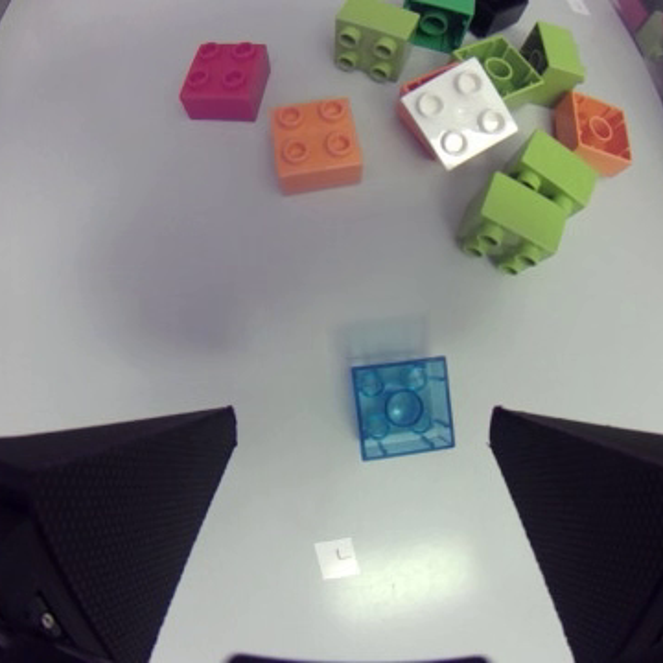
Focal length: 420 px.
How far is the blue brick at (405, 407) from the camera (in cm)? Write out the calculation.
Real size ≈ 3.1 cm
Opposite edges: (358, 414), (449, 402)
Size in pixels = sqrt((449 - 358)^2 + (414 - 402)^2) = 92 px
Depth = focal length * real size / size in pixels = 420 * 3.1 / 92 = 14.2 cm
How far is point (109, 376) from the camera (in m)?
0.147
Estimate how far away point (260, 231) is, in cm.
16.0
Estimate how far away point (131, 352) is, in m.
0.150
